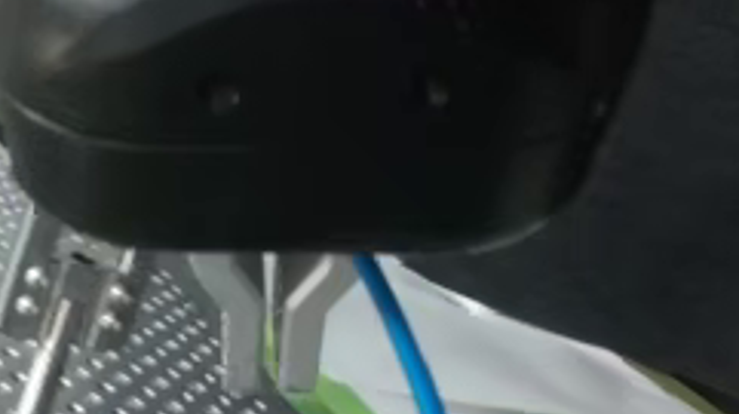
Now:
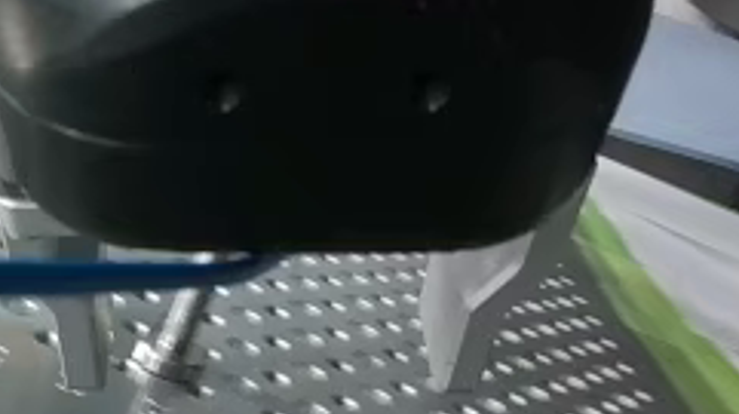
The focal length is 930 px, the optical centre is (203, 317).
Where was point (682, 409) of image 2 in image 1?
out of view
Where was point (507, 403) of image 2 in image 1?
out of view
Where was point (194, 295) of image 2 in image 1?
out of view
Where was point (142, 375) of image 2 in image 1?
out of view
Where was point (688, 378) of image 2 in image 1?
out of view
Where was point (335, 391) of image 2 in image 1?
out of view
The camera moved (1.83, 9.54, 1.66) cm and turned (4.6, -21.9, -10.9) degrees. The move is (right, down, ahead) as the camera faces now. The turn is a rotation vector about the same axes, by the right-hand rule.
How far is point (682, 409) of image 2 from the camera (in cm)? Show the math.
In image 1: out of view, so can't triangulate
Depth by eye ≈ 33.6 cm
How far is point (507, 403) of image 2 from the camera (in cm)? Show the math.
In image 1: out of view, so can't triangulate
Depth by eye ≈ 28.7 cm
